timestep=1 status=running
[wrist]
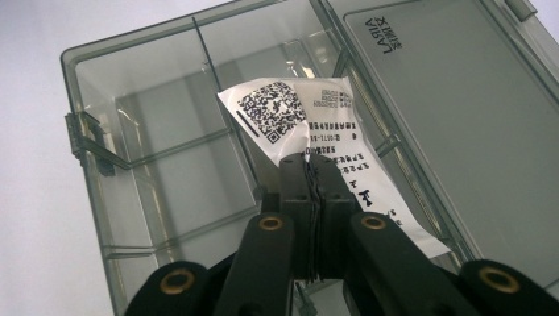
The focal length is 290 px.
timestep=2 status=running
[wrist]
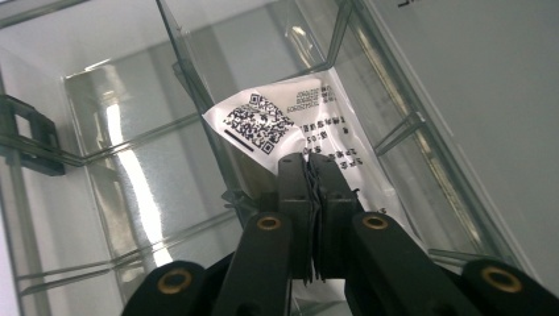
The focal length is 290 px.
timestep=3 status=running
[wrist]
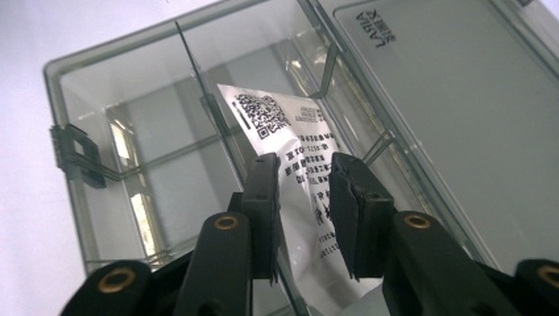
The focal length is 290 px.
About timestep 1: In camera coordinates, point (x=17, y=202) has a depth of 154 mm.
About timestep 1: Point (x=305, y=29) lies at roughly 191 mm from the camera.
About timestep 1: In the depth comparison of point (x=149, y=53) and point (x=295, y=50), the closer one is point (x=149, y=53).
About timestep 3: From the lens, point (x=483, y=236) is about 143 mm away.
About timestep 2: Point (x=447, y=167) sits 117 mm from the camera.
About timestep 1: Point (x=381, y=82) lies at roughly 170 mm from the camera.
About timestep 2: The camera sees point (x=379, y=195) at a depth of 120 mm.
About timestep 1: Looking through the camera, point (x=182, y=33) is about 148 mm away.
